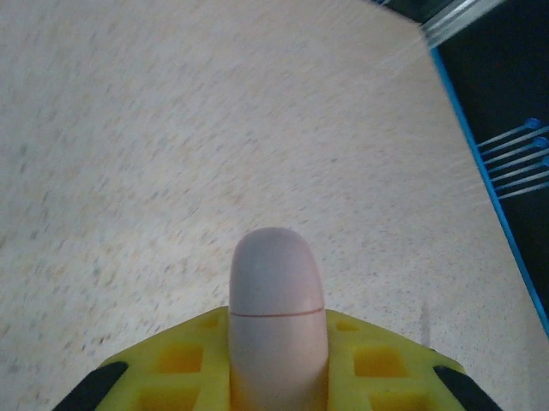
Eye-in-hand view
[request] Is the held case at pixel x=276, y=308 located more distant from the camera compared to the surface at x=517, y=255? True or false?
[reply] False
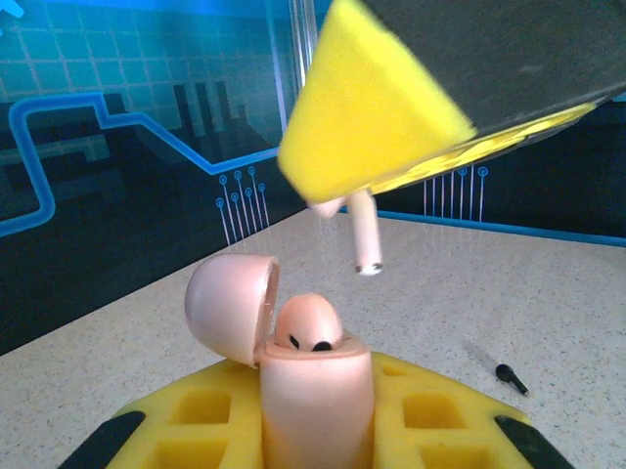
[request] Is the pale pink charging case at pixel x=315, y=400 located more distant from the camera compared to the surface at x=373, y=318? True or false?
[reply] False
